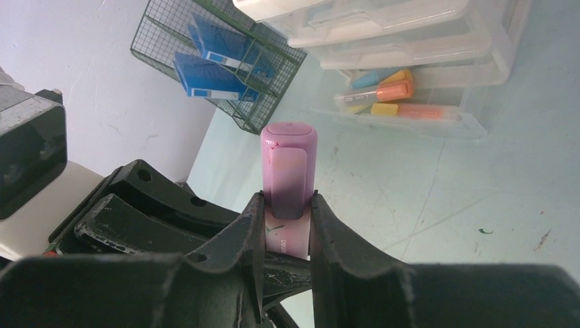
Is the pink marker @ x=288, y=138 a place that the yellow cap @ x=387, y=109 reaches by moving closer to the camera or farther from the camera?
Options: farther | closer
closer
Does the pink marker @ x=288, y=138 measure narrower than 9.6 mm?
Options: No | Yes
No
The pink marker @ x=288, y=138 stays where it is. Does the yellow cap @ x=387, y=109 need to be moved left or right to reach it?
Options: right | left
left
